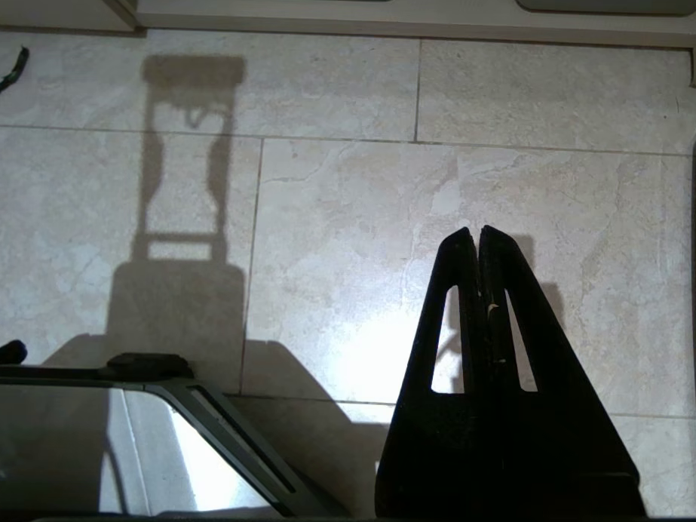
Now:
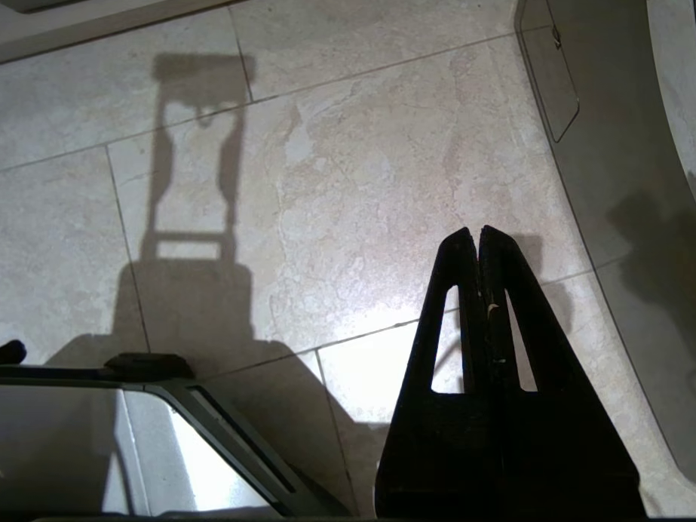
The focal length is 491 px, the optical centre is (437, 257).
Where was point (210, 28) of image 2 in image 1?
[396, 56]
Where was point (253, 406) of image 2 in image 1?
[325, 440]
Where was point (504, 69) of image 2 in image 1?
[671, 189]
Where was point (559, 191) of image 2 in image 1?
[687, 328]
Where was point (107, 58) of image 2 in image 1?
[289, 54]
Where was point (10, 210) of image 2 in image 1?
[155, 172]
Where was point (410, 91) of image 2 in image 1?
[571, 181]
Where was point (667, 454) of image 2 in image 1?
out of view
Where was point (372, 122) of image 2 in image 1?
[524, 200]
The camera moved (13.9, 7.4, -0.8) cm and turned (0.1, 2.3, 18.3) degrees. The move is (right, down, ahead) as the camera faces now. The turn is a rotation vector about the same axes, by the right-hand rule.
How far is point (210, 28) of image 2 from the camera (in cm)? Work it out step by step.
Match in image 1: (396, 56)
Lens distortion: small
Without the rotation = (396, 56) rotated by (-0.1, -2.3, -18.3) degrees = (315, 82)
Parallax in x = 315 − 210 = 105 px
Pixels from centre = 315 − 437 = -122 px
Depth = (focal length × move right − pixels from centre × move ahead) / parallax = (491 × 13.9 − (-122) × (-0.8)) / 105 = (6824.9 − 97.6) / 105 = 6727.3 / 105 = 64.1 cm
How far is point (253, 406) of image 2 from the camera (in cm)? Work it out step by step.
Match in image 1: (325, 440)
Lens distortion: small
Without the rotation = (325, 440) rotated by (-0.1, -2.3, -18.3) degrees = (368, 472)
Parallax in x = 368 − 253 = 115 px
Pixels from centre = 368 − 437 = -69 px
Depth = (focal length × move right − pixels from centre × move ahead) / parallax = (491 × 13.9 − (-69) × (-0.8)) / 115 = (6824.9 − 55.2) / 115 = 6769.7 / 115 = 58.9 cm
